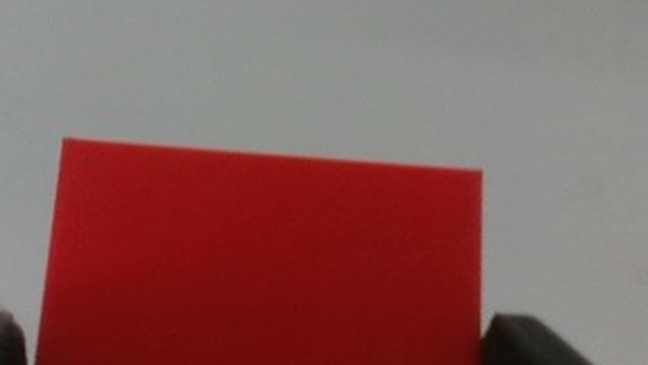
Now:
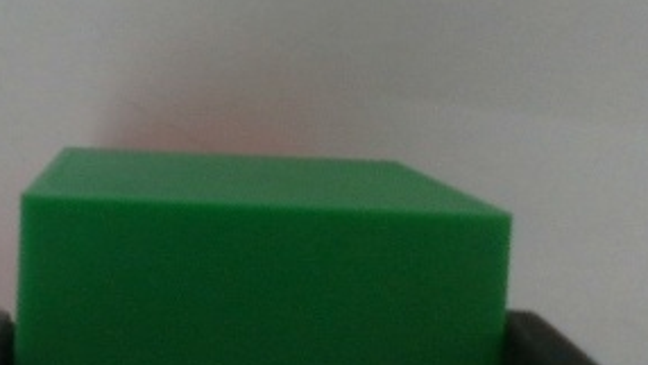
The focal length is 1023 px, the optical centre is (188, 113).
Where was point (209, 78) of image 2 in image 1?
out of view
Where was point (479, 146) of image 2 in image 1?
out of view
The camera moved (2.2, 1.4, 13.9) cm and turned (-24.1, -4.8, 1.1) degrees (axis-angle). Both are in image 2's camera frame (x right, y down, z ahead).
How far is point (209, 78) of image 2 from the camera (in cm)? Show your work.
In image 1: out of view, so can't triangulate
Depth ~ 22.3 cm
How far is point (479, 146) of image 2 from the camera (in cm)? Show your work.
In image 1: out of view, so can't triangulate
Depth ~ 22.5 cm
